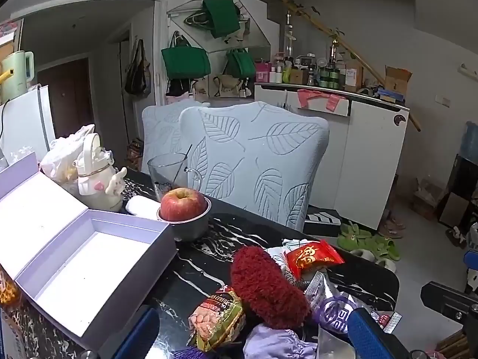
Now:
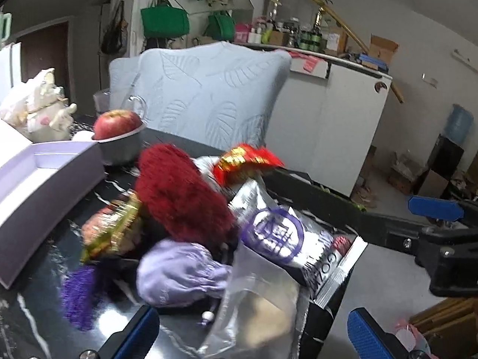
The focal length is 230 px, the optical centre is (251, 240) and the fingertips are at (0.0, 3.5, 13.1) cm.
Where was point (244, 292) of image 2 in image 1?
out of view
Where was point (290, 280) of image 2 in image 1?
[351, 349]
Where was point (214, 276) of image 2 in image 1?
[304, 353]
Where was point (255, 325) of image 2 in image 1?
out of view
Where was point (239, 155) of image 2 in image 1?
[311, 256]
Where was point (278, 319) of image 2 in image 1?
out of view
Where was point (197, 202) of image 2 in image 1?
[291, 304]
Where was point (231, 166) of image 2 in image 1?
[304, 263]
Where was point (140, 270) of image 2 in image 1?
[247, 350]
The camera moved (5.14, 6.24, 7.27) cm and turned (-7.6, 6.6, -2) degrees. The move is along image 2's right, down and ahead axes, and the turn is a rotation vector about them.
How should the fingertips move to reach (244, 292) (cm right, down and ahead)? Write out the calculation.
In image 1: out of view, so can't triangulate
Depth ~ 13.8 cm
Right of the camera = (x - centre x) * depth / focal length = (244 - 251) * 13.8 / 230 = -0.4 cm
Down from the camera = (y - centre y) * depth / focal length = (292 - 240) * 13.8 / 230 = 3.1 cm
From the fingertips = (right, down, depth) - fingertips = (-0.4, 3.1, 13.8) - (0.0, 3.5, 13.1) = (-0.4, -0.4, 0.7) cm
Would closing now pinch that exact spot? maybe
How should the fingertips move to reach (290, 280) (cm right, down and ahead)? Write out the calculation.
In image 1: (351, 349)
Lens distortion: too large to triangulate
Depth ~ 17.3 cm
Right of the camera = (x - centre x) * depth / focal length = (290 - 251) * 17.3 / 230 = 2.9 cm
Down from the camera = (y - centre y) * depth / focal length = (280 - 240) * 17.3 / 230 = 3.0 cm
From the fingertips = (right, down, depth) - fingertips = (2.9, 3.0, 17.3) - (0.0, 3.5, 13.1) = (2.9, -0.5, 4.2) cm
Would closing now pinch that exact spot? no
